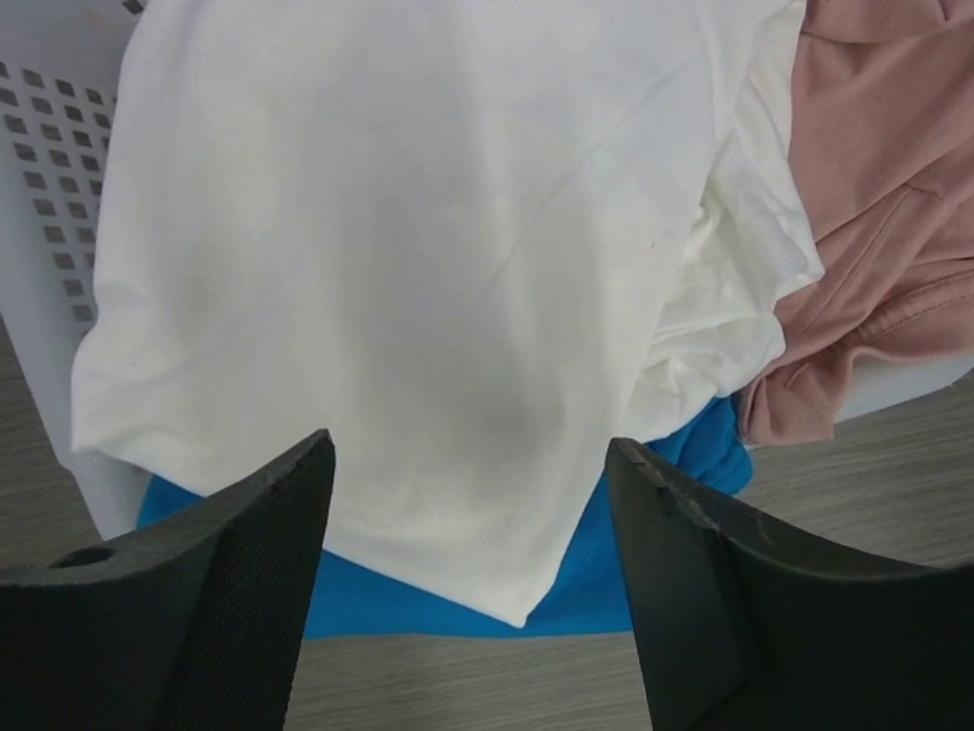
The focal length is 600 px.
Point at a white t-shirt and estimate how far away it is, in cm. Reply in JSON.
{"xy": [414, 229], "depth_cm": 17.7}
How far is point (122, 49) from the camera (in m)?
0.242
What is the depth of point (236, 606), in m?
0.088
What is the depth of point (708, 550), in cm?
8.5
